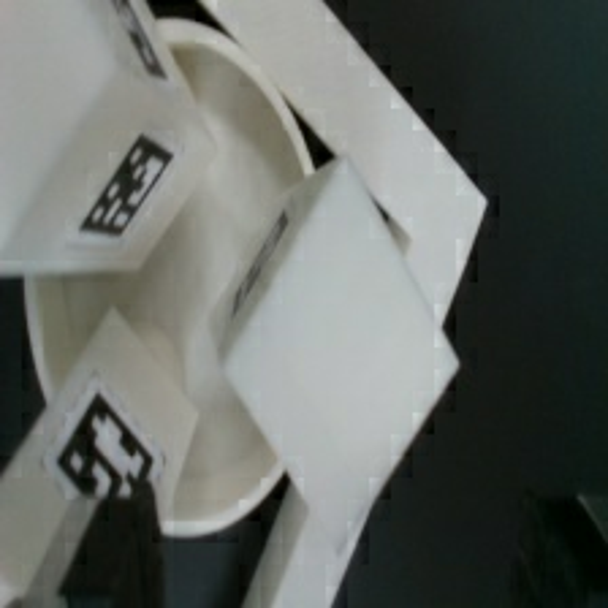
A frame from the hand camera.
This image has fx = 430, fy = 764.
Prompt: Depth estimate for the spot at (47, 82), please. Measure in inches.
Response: about 3.0 in

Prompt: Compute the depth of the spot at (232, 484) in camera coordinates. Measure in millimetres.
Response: about 167 mm

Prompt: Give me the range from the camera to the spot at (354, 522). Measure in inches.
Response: about 3.7 in

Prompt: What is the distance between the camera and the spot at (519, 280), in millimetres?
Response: about 189 mm

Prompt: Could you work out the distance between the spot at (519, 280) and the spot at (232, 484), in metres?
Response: about 0.133 m

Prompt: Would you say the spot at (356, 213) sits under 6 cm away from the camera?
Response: no

